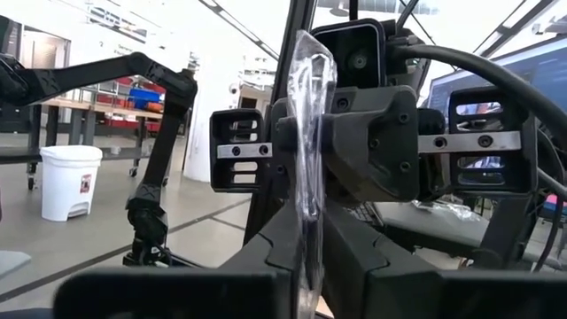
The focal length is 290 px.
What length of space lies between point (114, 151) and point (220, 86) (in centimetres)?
174.3

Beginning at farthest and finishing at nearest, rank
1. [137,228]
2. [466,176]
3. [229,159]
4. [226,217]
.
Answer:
[226,217], [137,228], [229,159], [466,176]

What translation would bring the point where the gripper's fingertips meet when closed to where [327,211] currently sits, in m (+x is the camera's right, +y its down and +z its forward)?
(0.004, -0.002, -0.017)

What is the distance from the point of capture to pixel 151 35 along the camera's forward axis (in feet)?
15.76

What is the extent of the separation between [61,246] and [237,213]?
1.73 meters

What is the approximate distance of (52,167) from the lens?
2.29 m

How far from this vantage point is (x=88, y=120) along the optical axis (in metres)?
2.77

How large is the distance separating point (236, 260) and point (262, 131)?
0.14 metres

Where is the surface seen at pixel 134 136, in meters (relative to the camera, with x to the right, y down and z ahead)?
(-2.201, -0.359, 4.229)

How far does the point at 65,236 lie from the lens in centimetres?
220.2

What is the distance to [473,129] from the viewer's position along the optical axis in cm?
15.6

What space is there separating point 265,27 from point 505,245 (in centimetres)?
452.6

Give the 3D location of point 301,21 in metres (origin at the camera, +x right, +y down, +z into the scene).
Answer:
(0.028, -0.213, 0.441)

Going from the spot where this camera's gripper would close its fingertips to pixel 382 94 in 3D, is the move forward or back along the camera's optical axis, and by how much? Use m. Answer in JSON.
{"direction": "forward", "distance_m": 0.035}

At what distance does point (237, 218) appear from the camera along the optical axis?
328.9 cm

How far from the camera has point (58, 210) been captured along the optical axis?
7.792 ft

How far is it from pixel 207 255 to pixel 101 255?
75.8cm

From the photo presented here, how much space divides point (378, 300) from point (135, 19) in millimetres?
5718

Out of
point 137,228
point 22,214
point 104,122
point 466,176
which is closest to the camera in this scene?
point 466,176

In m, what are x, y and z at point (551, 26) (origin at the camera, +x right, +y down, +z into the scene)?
(2.918, -1.459, 3.111)

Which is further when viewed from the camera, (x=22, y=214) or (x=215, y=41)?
(x=215, y=41)

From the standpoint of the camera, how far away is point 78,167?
2.36m

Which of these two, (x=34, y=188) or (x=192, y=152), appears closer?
(x=34, y=188)

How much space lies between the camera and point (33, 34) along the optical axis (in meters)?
4.06

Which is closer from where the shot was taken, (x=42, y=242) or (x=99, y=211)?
(x=42, y=242)

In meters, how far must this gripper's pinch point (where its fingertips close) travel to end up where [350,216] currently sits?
0.02

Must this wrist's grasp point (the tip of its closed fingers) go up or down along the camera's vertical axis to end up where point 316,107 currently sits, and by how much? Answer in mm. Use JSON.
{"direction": "up", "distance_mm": 37}
